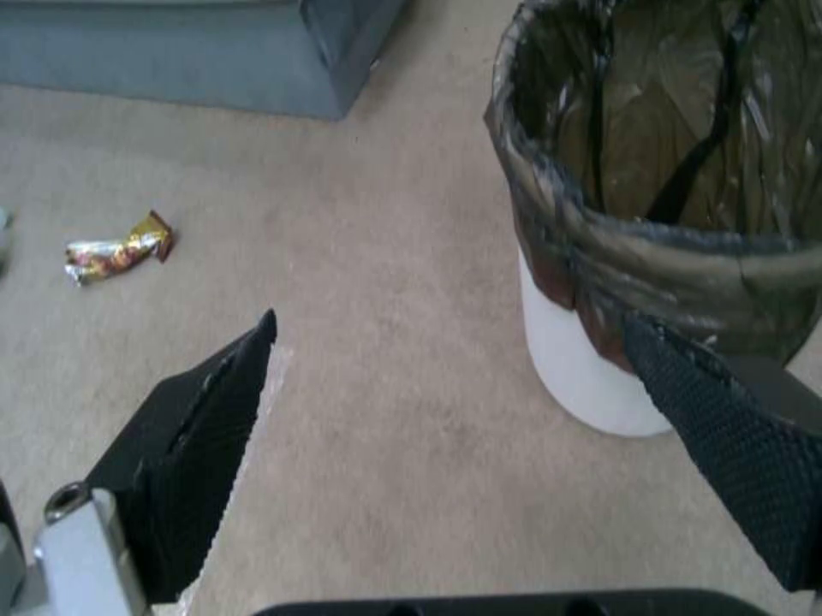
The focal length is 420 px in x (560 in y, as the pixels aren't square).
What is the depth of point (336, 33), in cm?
66.1
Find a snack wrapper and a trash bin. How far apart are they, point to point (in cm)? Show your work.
Snack wrapper: at (118, 250), depth ~ 72.3 cm
Trash bin: at (582, 376), depth ~ 38.4 cm
Difference in the image plane ~ 67.6 cm
Depth difference = 72.3 - 38.4 = 33.9 cm
Straight-line distance = sqrt(difference in the image plane**2 + depth difference**2) = sqrt(67.6**2 + 33.9**2) = 75.6 cm
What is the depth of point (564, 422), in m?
0.456
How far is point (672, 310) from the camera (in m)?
0.247
